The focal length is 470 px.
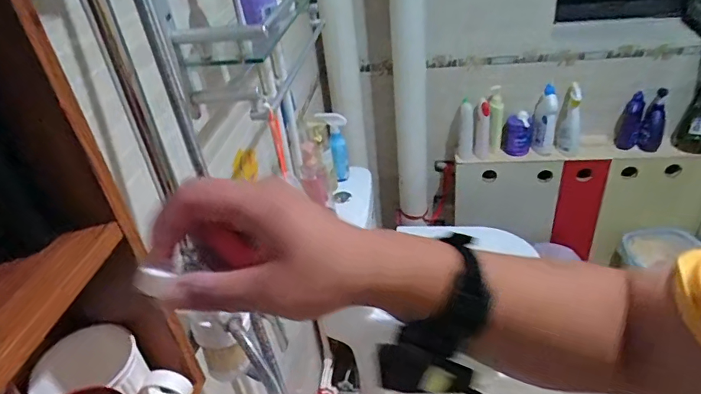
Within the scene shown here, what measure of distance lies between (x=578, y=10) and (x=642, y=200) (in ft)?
2.328

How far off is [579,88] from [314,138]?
85.0cm

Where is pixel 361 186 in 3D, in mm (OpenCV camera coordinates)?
(36, -35, 1480)

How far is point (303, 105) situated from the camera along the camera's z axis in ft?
4.507

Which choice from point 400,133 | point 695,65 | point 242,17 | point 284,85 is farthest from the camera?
point 400,133

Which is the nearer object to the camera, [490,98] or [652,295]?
[652,295]

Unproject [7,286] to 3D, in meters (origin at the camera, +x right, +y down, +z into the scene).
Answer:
(-0.227, 0.059, 0.316)

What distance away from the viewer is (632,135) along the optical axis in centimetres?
152.0

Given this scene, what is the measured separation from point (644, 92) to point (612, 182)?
1.067ft

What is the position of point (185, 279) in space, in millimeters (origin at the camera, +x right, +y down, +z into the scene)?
(-93, 47, 266)

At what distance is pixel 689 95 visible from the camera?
4.661ft

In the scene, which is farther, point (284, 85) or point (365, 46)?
point (365, 46)

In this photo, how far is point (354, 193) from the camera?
1.433 m

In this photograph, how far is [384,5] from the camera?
4.677ft

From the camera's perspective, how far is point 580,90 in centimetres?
146.5

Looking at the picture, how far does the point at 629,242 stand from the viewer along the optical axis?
1674 millimetres

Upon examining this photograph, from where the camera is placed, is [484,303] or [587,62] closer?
[484,303]

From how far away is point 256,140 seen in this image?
1004 millimetres

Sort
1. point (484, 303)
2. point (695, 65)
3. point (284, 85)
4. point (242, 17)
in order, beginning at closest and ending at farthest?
1. point (484, 303)
2. point (242, 17)
3. point (284, 85)
4. point (695, 65)

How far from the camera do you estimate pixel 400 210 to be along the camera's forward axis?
1.960m

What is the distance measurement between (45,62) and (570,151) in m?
1.617

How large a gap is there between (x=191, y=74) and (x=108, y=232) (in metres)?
0.374

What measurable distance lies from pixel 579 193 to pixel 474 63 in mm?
628
